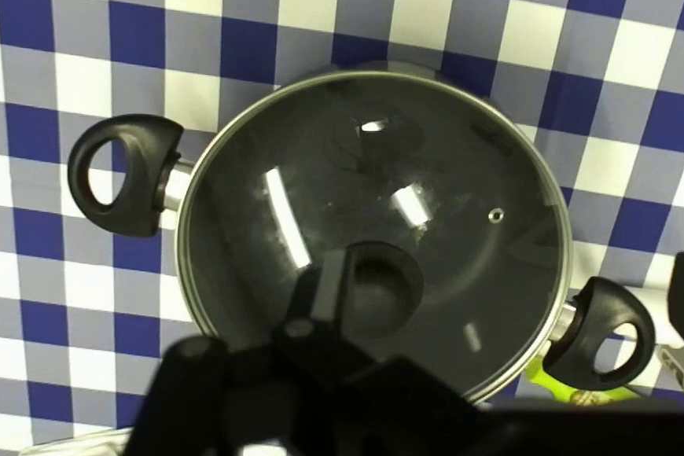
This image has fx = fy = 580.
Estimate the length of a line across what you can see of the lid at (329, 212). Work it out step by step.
True size ~ 23.8 cm
Edge pixels: (190, 183), (566, 263)
Size in pixels = sqrt((566 - 190)**2 + (263 - 183)**2) = 384 px
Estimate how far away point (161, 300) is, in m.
0.508
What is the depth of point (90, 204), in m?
0.358
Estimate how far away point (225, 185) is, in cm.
39.9
